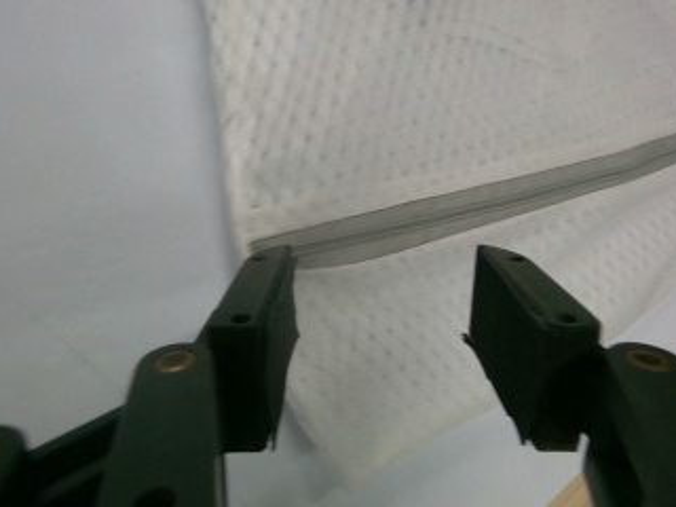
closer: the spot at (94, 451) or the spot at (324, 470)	the spot at (94, 451)
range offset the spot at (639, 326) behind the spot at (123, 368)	10.2 cm
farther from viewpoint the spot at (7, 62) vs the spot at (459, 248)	the spot at (459, 248)
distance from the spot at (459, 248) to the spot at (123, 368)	12.3 cm
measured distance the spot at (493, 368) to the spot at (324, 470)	7.9 cm
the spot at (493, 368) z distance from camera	9.0 cm
